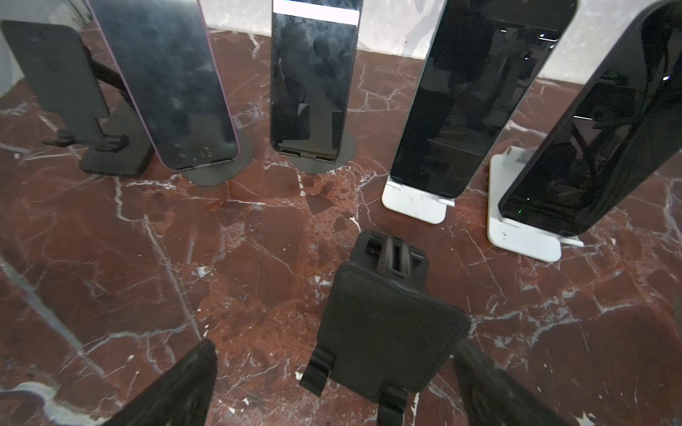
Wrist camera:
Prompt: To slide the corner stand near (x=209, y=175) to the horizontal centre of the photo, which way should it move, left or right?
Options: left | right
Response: right

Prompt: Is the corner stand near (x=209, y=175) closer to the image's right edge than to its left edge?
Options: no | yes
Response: no

